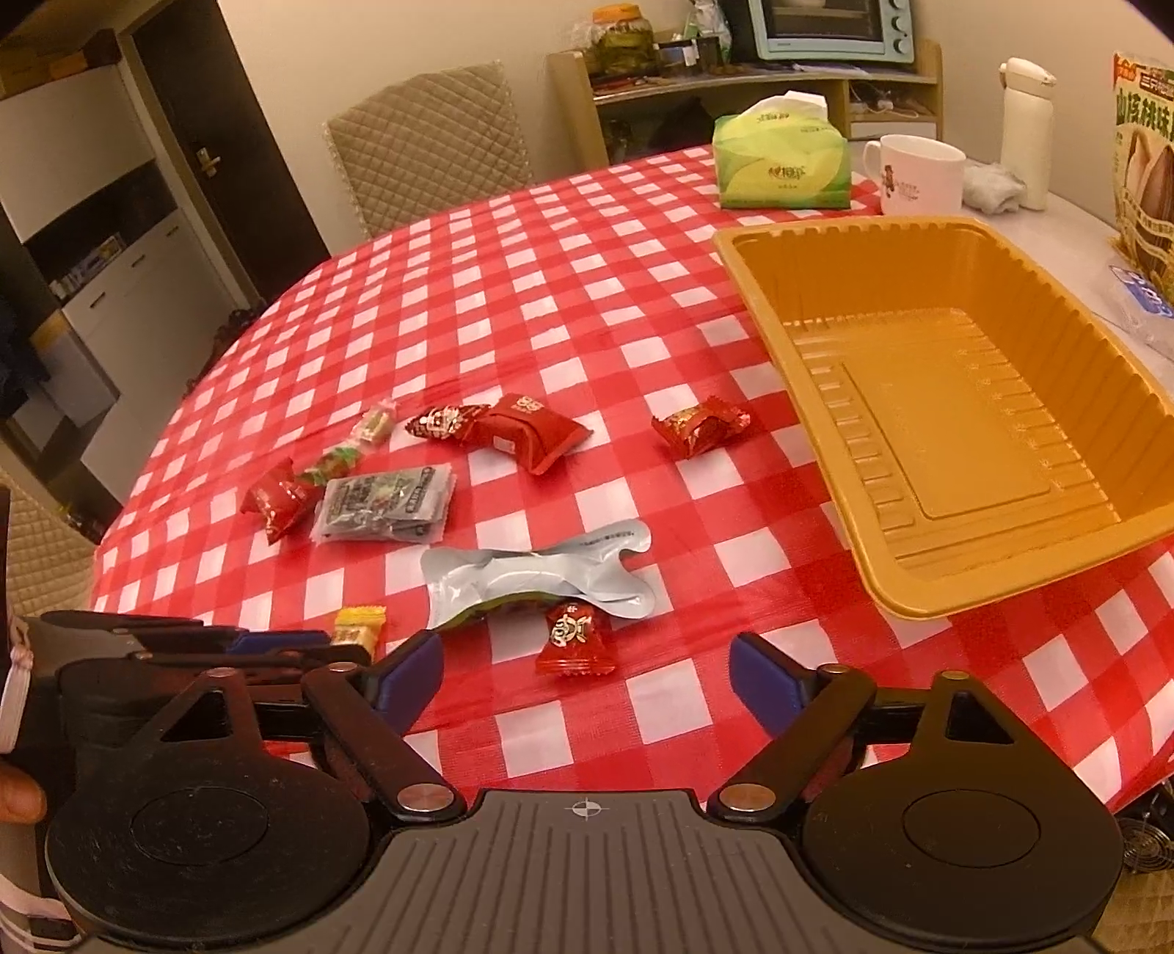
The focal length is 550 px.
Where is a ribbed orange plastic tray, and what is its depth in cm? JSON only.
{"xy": [954, 453], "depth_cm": 24.4}
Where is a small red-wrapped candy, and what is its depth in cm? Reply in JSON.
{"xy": [575, 638], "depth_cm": 21.4}
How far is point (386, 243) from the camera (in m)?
0.633
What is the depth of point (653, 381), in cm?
32.7
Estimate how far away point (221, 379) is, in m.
0.519
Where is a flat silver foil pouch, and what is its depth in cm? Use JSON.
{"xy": [542, 576], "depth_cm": 23.2}
